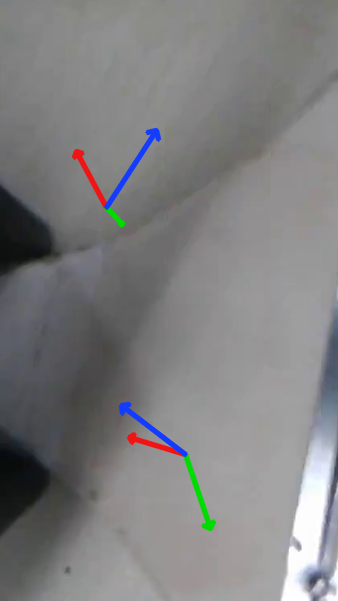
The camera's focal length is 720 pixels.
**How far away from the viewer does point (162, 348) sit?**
4 inches

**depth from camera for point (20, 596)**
4 inches

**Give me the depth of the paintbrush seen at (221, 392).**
4 inches

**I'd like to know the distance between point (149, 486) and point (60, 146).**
2 inches

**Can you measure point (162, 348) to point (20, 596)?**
2 inches

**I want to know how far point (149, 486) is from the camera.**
4 inches

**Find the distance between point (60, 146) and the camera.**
4 inches

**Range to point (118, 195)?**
4 inches

